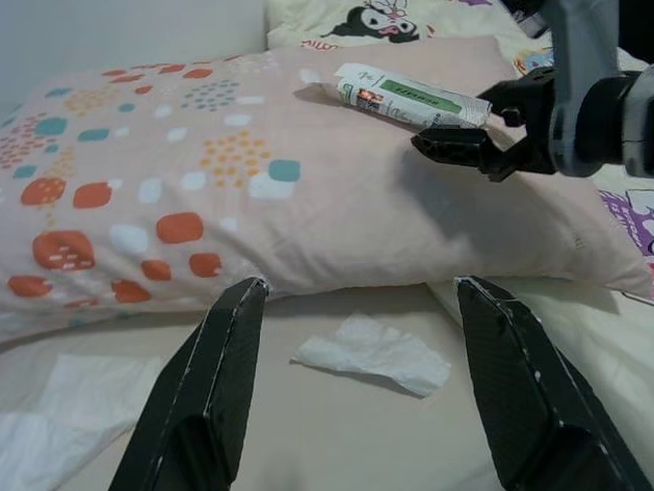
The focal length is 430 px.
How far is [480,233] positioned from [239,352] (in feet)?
0.93

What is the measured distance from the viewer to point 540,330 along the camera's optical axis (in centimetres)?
8.1

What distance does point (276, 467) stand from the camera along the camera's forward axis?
310 mm

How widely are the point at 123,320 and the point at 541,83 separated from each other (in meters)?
0.39

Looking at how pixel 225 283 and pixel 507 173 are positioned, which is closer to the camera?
pixel 507 173

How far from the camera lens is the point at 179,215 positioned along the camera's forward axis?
12.88 inches

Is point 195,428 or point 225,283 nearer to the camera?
point 195,428

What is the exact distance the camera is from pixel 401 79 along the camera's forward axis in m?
0.38

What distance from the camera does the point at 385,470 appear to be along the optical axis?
30.8cm

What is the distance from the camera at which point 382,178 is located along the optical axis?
33.9cm

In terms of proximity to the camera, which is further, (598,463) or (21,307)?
(21,307)

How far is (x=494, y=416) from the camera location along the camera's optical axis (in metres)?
0.09

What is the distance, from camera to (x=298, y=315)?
392mm

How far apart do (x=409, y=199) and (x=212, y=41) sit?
2.328ft

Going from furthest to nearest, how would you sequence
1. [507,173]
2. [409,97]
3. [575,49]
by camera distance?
[409,97] > [507,173] > [575,49]

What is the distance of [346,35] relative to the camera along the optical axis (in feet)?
2.75

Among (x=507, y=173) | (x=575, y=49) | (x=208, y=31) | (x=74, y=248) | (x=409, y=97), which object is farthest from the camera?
(x=208, y=31)

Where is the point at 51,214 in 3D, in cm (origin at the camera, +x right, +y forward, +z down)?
(-21.4, 33.0, -2.4)

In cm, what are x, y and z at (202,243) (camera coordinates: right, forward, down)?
(-9.5, 32.6, -0.1)

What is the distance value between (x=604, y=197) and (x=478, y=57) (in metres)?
0.22

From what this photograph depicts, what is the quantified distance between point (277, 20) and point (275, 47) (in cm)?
7.5

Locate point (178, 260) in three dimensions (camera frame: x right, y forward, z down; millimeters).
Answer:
(-115, 329, 12)

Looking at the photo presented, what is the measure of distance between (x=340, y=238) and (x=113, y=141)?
8.66 inches
